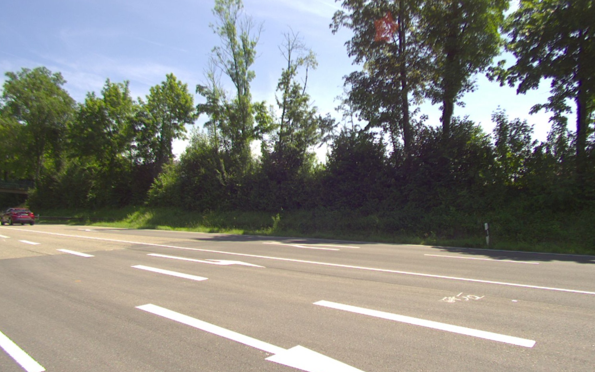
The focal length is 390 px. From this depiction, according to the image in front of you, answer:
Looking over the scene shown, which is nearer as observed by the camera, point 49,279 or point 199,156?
point 49,279

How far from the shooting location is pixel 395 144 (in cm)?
2390

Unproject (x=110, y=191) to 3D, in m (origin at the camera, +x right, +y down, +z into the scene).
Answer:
(-20.45, 0.58, 43.64)

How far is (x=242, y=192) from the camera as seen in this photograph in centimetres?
2988

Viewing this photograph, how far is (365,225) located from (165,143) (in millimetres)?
27722

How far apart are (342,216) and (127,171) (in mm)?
30165

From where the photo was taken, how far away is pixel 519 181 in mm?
17999

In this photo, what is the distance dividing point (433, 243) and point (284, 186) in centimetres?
1295

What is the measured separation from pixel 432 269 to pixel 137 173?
37.7 meters

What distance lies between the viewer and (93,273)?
29.6 ft

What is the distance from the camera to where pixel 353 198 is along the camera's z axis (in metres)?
23.7

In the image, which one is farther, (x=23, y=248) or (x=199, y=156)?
(x=199, y=156)

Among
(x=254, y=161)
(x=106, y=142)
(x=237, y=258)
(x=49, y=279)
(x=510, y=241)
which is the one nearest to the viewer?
(x=49, y=279)

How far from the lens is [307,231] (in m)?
23.3

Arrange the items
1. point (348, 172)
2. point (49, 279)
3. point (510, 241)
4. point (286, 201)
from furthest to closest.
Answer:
1. point (286, 201)
2. point (348, 172)
3. point (510, 241)
4. point (49, 279)

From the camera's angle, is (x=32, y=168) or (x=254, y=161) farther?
(x=32, y=168)

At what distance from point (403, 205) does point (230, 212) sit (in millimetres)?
13663

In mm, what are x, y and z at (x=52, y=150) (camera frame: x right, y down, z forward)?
(-35405, -4935, 58092)

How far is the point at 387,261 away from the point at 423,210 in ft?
36.1

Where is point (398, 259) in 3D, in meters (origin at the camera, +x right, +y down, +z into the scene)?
(2.75, 1.94, 10.53)

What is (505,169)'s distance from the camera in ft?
62.9

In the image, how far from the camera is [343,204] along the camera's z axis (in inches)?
926

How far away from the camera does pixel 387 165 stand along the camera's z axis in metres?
22.6
